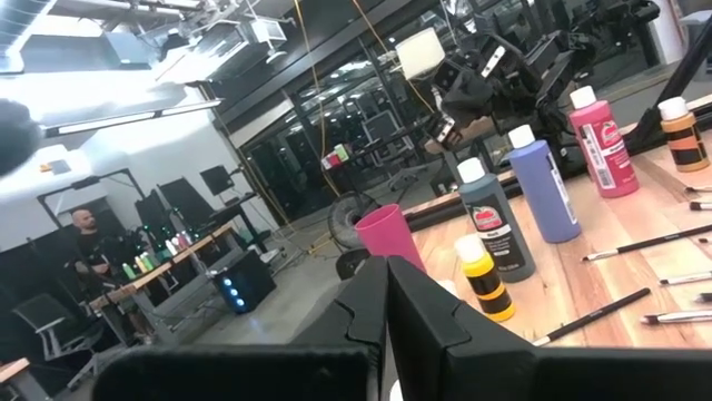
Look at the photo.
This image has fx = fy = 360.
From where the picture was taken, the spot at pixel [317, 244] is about 439 centimetres away.
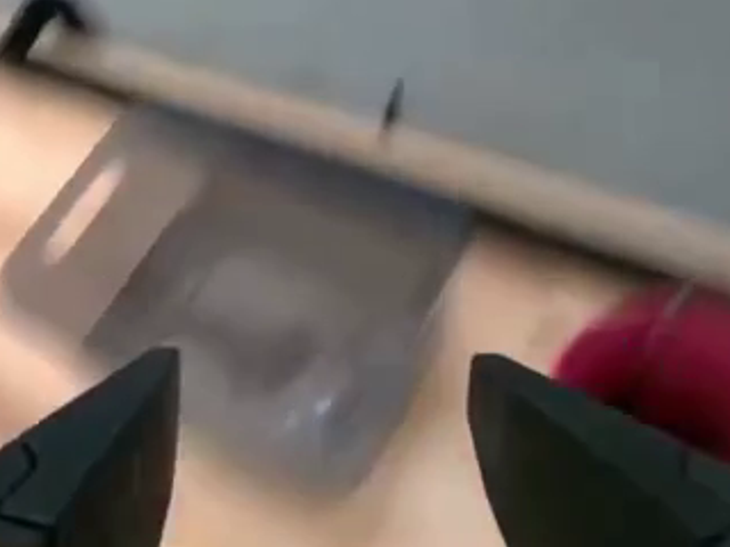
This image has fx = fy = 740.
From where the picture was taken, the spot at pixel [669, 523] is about 7 centimetres away.
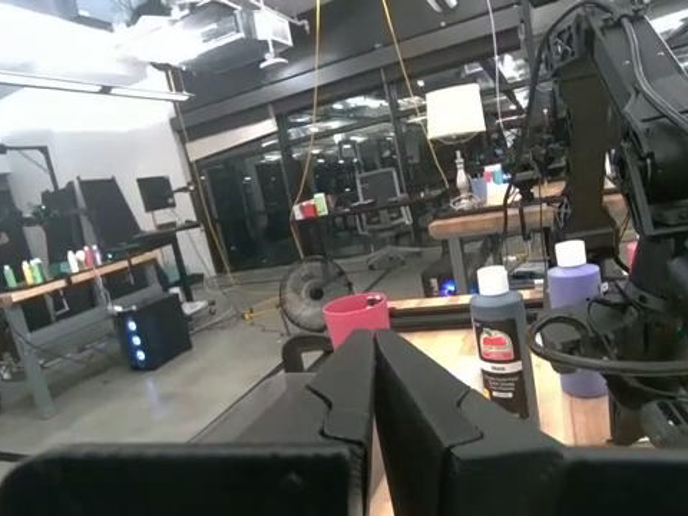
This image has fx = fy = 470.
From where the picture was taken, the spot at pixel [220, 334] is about 397 centimetres away.
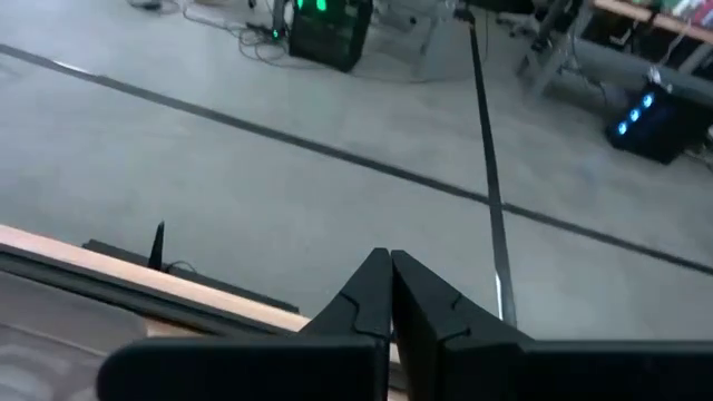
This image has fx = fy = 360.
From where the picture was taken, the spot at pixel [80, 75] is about 185 centimetres away.
